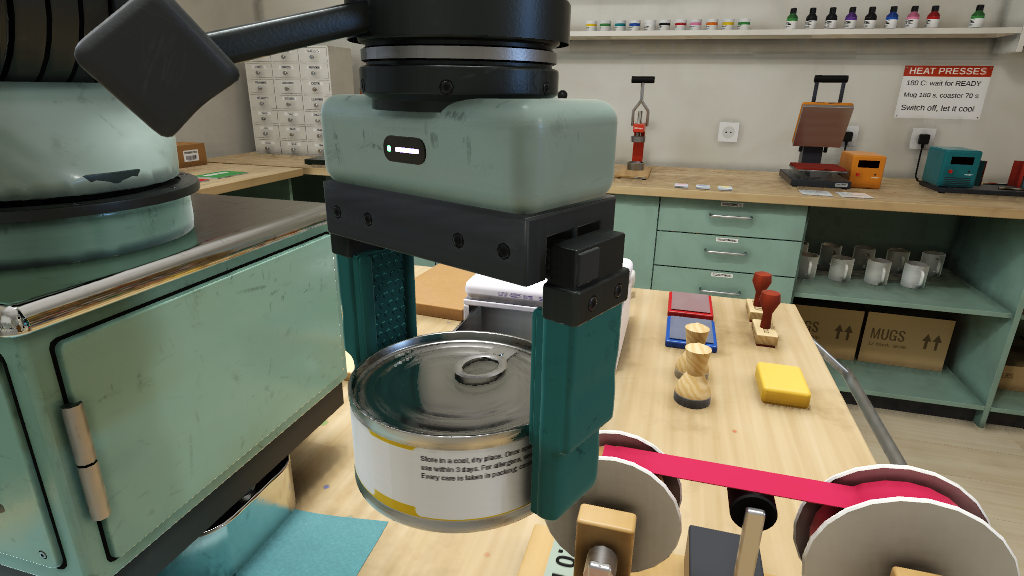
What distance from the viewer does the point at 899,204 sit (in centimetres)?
186.3

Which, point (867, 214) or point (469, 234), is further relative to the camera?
point (867, 214)

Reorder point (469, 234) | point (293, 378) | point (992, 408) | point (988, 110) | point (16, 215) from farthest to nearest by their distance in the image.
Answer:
point (988, 110) → point (992, 408) → point (293, 378) → point (16, 215) → point (469, 234)

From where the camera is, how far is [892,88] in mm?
2324

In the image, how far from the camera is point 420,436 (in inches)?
7.19

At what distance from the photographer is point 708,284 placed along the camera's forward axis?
2.16m

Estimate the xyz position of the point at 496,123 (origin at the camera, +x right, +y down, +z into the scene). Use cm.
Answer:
(-0.4, -4.3, 15.1)

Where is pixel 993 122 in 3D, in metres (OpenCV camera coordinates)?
(1.903, -0.654, 2.268)

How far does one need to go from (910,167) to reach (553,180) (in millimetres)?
2818

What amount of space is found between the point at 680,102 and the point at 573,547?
2.52 metres

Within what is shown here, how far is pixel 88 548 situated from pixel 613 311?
0.990 feet

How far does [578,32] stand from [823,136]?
41.72 inches

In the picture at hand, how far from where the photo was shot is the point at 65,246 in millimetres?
301

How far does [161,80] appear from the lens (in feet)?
0.41

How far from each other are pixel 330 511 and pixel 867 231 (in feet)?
8.68

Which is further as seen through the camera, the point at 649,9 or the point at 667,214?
the point at 649,9

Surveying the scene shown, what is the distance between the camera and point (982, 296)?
2099 mm

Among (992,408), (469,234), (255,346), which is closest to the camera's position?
(469,234)

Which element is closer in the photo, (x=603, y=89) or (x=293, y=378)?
(x=293, y=378)

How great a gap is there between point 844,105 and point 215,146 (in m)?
2.75

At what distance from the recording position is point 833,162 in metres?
2.46

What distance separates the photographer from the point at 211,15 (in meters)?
2.68

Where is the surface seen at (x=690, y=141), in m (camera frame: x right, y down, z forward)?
(0.807, -0.662, 2.595)
